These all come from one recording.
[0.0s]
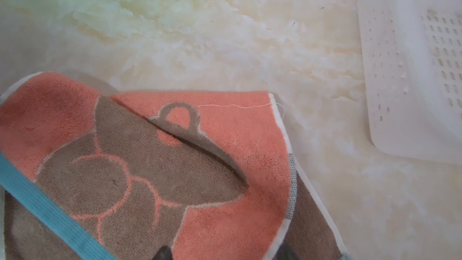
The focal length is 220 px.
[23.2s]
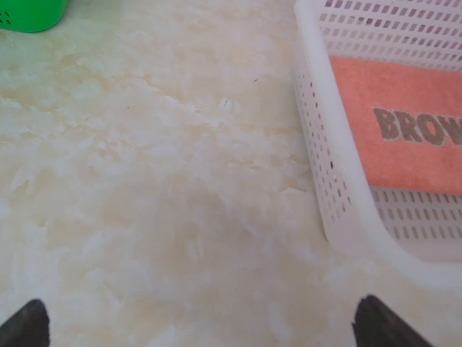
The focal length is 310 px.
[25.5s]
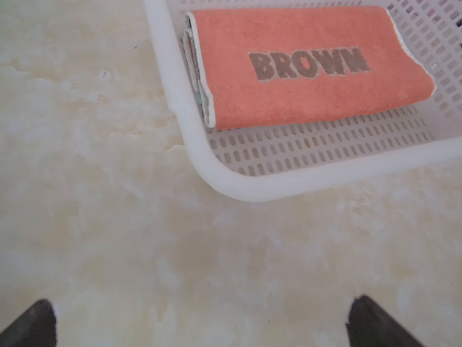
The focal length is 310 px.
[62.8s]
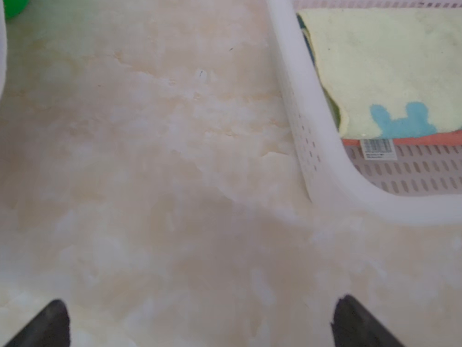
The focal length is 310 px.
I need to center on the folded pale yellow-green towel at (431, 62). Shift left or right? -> right
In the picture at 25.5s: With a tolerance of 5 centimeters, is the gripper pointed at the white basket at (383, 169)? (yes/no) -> No
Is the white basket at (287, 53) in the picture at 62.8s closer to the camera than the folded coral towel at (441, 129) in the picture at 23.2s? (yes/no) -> Yes
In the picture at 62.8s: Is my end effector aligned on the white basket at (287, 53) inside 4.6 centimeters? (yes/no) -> No
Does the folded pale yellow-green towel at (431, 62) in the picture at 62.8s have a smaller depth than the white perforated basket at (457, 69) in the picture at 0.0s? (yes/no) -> No
